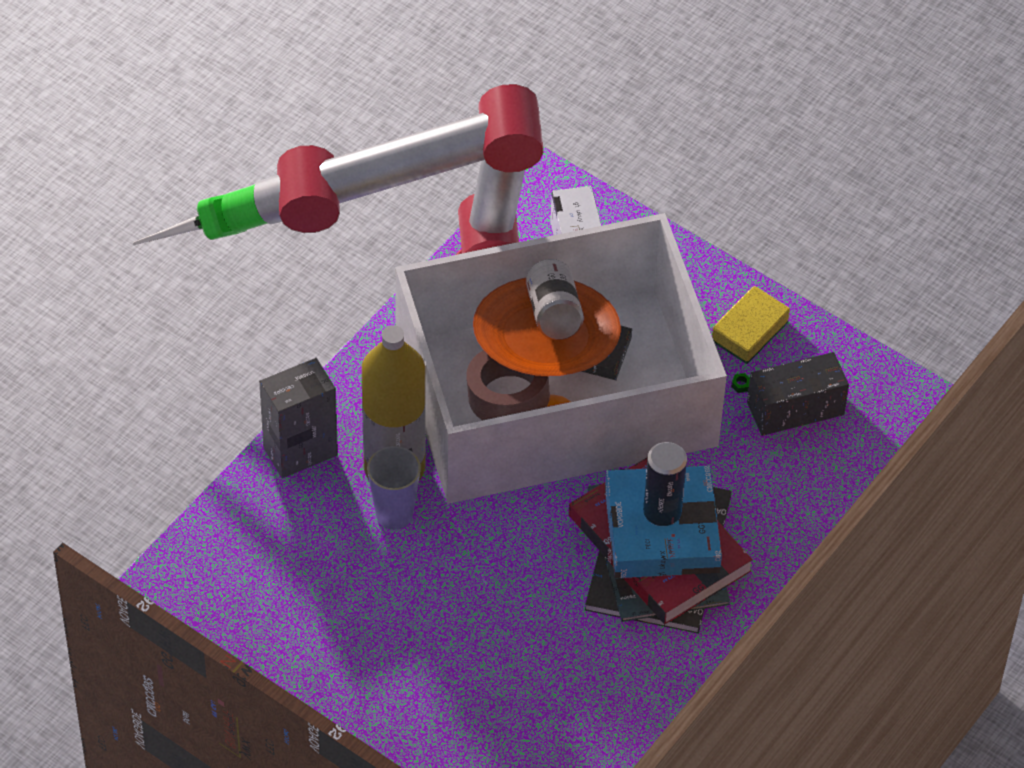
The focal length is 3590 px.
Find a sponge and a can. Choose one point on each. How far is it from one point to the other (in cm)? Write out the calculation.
Sponge: pixel (750, 324), depth ≈ 521.8 cm
Can: pixel (554, 299), depth ≈ 501.4 cm
Gap across the image ≈ 28.9 cm
Depth gap = 521.8 − 501.4 = 20.4 cm
Straight-line distance = √(gap across the image² + depth gap²) = √(28.9² + 20.4²) = 35.4 cm
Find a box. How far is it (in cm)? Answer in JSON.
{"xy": [660, 543], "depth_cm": 491.3}
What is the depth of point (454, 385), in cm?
518.1
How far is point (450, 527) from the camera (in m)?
5.039
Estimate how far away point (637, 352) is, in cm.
522.2
